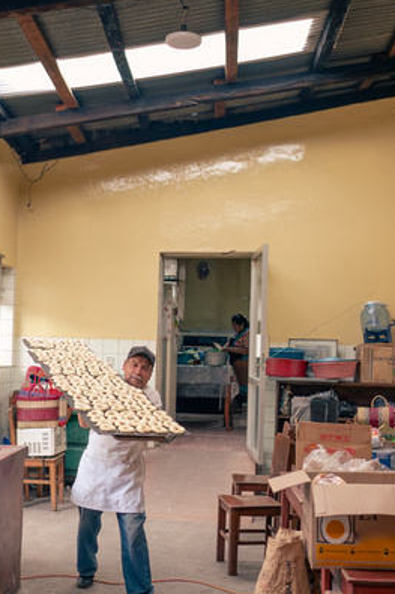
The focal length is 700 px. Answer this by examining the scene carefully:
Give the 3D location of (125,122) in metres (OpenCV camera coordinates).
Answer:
(-0.81, -1.94, 7.98)

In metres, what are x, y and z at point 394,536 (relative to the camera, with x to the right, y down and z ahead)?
(0.73, 0.89, 2.59)

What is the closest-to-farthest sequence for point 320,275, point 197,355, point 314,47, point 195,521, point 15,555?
point 15,555
point 195,521
point 314,47
point 320,275
point 197,355

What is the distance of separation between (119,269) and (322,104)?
2.96 m

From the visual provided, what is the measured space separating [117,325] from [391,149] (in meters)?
3.68

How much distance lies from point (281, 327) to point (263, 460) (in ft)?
5.22

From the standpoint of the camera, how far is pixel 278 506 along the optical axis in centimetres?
455

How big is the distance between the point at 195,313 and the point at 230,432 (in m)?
3.79

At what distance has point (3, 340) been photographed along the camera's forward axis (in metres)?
8.19

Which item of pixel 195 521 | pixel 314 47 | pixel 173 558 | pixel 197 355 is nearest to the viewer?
pixel 173 558

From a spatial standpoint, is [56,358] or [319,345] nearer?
[56,358]

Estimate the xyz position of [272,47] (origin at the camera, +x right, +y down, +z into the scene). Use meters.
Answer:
(0.67, -2.25, 6.63)

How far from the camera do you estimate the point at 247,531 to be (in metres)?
4.90

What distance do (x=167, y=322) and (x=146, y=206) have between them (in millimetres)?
1684

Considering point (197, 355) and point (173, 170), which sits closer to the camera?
point (173, 170)

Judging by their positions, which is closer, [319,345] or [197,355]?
[319,345]

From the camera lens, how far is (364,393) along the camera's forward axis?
299 inches

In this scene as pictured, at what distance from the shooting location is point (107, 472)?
3.84 m

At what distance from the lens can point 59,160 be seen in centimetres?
833

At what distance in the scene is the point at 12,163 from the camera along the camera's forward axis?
7.95 meters

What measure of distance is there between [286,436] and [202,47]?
11.4ft

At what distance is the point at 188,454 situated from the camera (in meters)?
8.10

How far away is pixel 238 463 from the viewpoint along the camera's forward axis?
7647 mm
